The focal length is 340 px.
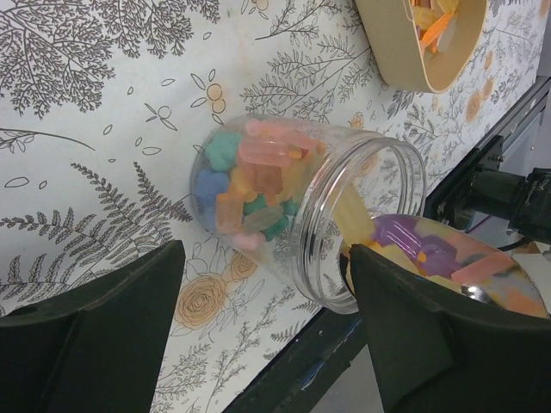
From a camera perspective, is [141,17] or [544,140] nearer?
[141,17]

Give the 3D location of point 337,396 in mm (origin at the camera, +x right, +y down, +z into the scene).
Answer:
(86, 235, 421)

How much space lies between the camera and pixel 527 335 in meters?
0.048

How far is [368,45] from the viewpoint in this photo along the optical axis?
10.16 inches

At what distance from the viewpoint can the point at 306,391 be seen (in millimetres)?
362

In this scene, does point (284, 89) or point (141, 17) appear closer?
point (141, 17)

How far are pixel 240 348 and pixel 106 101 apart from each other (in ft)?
0.678

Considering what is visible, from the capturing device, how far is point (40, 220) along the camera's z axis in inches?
5.97

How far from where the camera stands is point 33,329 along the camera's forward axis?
0.056m

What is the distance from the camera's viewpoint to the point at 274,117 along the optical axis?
7.88 inches

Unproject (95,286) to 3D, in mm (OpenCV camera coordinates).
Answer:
(-47, 21, 92)

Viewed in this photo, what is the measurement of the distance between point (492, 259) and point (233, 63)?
6.66 inches

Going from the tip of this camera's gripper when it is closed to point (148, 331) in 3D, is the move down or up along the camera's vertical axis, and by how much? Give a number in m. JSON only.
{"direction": "down", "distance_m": 0.021}

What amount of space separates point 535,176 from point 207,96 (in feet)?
1.394

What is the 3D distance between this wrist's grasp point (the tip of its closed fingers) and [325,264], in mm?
27

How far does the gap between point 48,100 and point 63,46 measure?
23mm

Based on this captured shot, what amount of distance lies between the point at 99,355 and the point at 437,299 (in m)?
0.082

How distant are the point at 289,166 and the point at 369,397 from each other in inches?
18.95

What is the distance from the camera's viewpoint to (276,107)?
21.9 centimetres

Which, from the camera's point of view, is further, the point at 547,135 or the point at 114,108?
the point at 547,135

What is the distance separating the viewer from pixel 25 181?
14.4 centimetres

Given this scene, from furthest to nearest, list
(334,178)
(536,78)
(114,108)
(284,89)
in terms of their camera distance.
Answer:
(536,78) > (284,89) > (114,108) > (334,178)

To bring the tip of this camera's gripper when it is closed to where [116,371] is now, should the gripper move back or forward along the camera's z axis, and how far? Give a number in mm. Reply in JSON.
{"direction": "back", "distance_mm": 63}

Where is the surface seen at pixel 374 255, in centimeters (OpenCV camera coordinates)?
(3.9, 1.7, 12.6)

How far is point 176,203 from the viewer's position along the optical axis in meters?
0.194

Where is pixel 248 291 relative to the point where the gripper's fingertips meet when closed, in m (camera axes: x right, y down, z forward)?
(-0.014, 0.044, 0.106)

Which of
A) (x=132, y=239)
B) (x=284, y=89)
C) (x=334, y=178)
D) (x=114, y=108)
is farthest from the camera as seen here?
(x=284, y=89)
